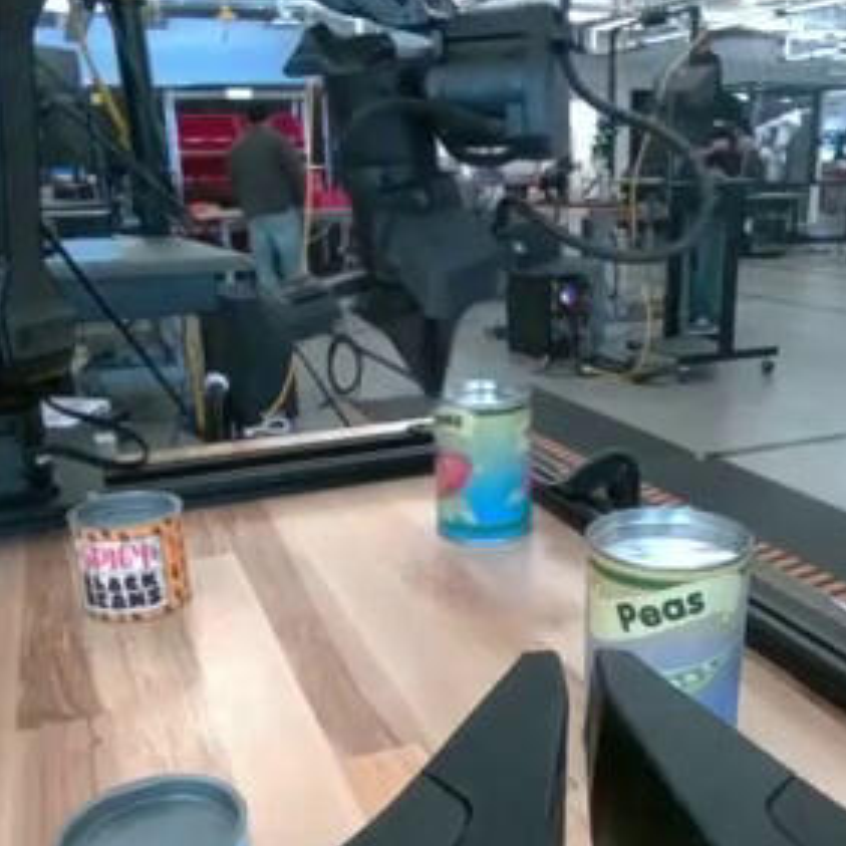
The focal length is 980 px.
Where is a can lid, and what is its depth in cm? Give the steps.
Location: (684, 540)
Endpoints: (588, 540), (751, 540)
Span in pixels = 751 - 588 = 163 px
True span ≈ 6.7 cm
Distance = focal length × true span / span in pixels = 980 × 6.7 / 163 = 40.3 cm
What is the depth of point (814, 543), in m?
2.81
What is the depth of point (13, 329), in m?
0.64
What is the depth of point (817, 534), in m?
2.86
